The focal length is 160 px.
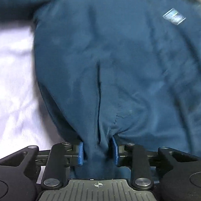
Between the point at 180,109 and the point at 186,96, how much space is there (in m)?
0.04

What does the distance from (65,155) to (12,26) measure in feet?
0.96

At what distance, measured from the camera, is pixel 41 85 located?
0.702 feet

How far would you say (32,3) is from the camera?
22.3 cm

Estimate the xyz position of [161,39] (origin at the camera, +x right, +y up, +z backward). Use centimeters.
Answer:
(14.1, 14.1, -31.6)

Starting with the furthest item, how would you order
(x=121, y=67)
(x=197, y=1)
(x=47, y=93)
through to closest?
(x=197, y=1) > (x=121, y=67) > (x=47, y=93)

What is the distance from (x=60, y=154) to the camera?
0.286 ft

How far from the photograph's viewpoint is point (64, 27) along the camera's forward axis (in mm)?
247

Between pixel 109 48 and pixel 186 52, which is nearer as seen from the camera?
pixel 109 48

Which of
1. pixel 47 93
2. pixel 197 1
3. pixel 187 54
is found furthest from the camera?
pixel 197 1

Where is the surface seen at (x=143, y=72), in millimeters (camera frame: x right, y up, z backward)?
(78, 50, -266)

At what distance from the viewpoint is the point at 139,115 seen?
8.88 inches

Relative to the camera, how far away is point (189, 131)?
0.813ft

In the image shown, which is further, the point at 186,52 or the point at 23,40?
the point at 186,52

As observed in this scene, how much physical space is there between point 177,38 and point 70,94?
0.31m

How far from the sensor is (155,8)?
0.36m

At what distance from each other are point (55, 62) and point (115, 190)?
0.676 ft

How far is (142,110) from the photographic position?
23.2 centimetres

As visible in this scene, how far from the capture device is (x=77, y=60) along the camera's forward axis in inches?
9.19

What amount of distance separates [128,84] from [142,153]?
0.16 metres

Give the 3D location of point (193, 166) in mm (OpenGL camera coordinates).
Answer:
(49, -34, -64)

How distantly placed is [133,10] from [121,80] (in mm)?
212

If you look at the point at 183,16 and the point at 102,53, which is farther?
the point at 183,16
